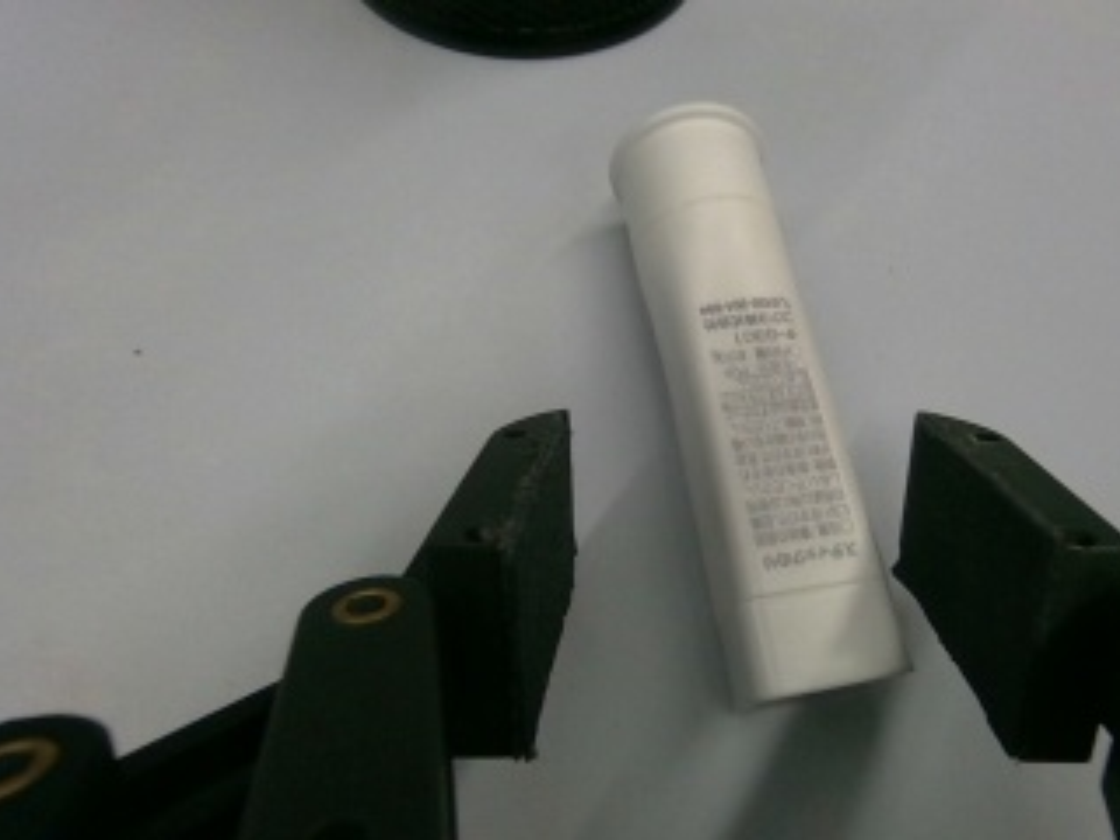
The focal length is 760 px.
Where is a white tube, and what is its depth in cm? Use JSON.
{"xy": [757, 411], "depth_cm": 10.0}
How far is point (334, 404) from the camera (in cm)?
12.1
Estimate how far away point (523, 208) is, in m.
0.14
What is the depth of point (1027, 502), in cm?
7.1
